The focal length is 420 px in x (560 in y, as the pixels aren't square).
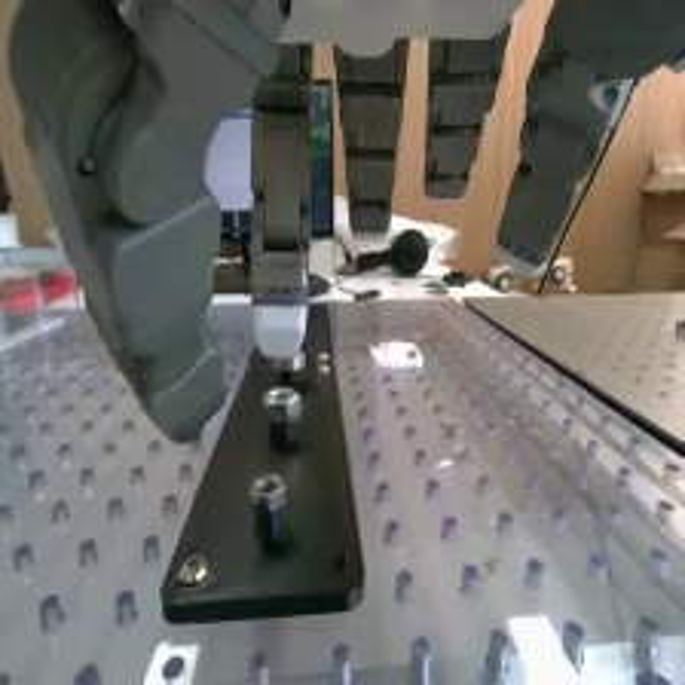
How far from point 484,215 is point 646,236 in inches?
46.93

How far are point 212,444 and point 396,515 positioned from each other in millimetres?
113

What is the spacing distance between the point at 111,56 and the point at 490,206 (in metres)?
2.945

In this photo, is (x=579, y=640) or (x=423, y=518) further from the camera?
(x=423, y=518)

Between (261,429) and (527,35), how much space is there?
10.174ft

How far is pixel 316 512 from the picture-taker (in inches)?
6.83

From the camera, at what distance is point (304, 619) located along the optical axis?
0.138 metres

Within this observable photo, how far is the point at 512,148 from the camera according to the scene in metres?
2.735

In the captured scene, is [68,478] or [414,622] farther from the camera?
[68,478]

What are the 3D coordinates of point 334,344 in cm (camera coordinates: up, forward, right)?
(-0.2, 40.3, -1.2)

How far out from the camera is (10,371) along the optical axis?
350 mm

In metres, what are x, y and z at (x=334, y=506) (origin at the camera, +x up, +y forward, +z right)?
(-0.053, 0.177, -0.005)

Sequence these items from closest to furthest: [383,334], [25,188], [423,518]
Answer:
[423,518] < [383,334] < [25,188]

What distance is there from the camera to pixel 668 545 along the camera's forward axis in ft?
0.540

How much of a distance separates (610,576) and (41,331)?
53.4cm

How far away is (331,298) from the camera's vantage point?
93.1cm

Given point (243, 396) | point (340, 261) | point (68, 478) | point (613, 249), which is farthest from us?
point (613, 249)

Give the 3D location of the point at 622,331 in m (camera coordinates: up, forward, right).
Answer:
(0.007, 0.433, 0.286)

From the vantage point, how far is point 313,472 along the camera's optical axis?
0.653 ft

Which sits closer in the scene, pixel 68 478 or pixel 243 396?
pixel 68 478

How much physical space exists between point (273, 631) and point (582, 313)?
0.487m

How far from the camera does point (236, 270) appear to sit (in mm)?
1175

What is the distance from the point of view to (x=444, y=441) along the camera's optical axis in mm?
238
